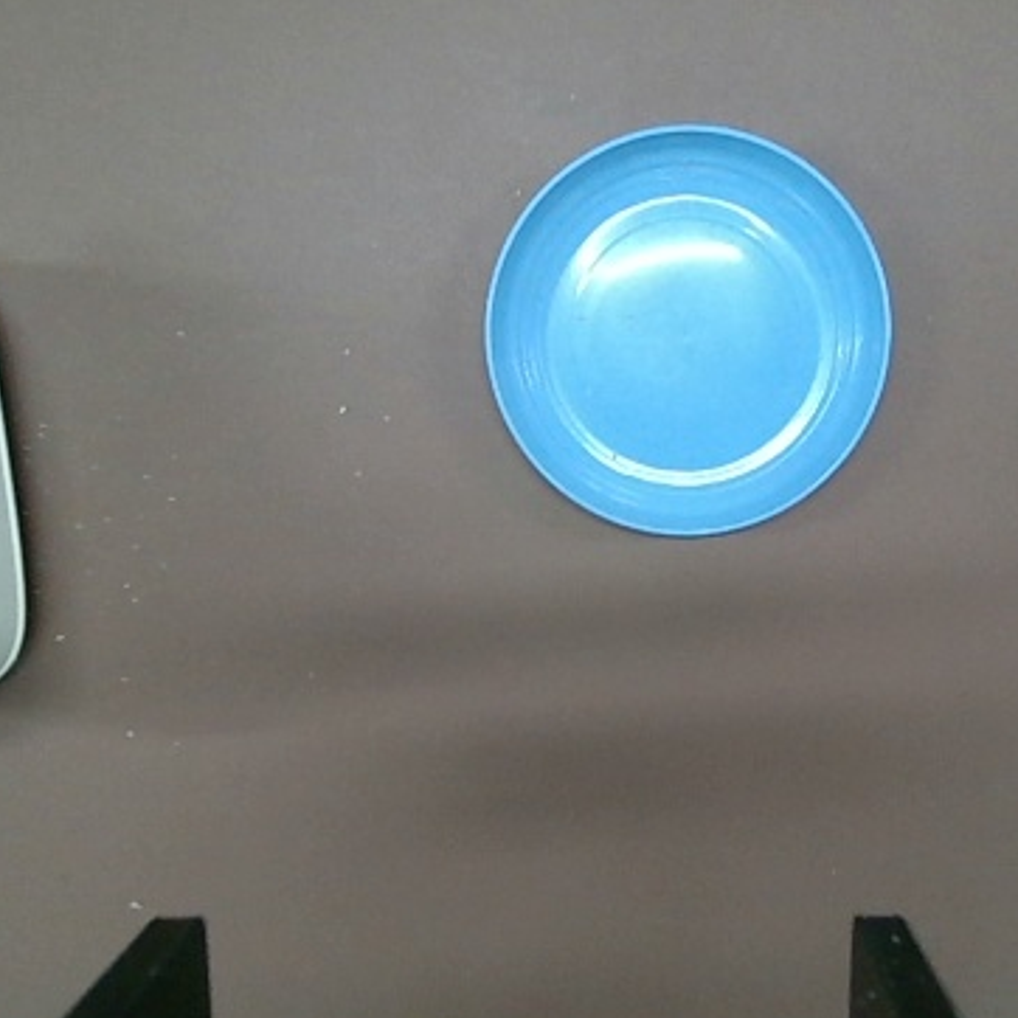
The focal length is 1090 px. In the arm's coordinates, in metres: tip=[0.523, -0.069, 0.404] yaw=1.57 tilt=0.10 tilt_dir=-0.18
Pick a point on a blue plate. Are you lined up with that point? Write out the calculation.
Blue plate: pixel (690, 310)
Spot straight below the gripper: (596, 501)
Offset right in the image ≈ 0.049 m
Offset up in the image ≈ 0.094 m
Image right, in the arm's axes = (cos(yaw), sin(yaw)) = (cos(1.57), sin(1.57)) = (0.001, 1.000)
Image up, in the arm's axes = (-sin(yaw), cos(yaw)) = (-1.000, 0.001)
Move = offset right · image right + offset up · image up = 0.049 · (0.001, 1.000) + 0.094 · (-1.000, 0.001) = (-0.094, 0.049) m
New position = tip + move = (0.523, -0.069) + (-0.094, 0.049) = (0.429, -0.020) m
Length of the move = √((-0.094)² + 0.049²) = 0.106 m
Lined up (within 0.02 m)? 0.106 ≥ 0.02, so no
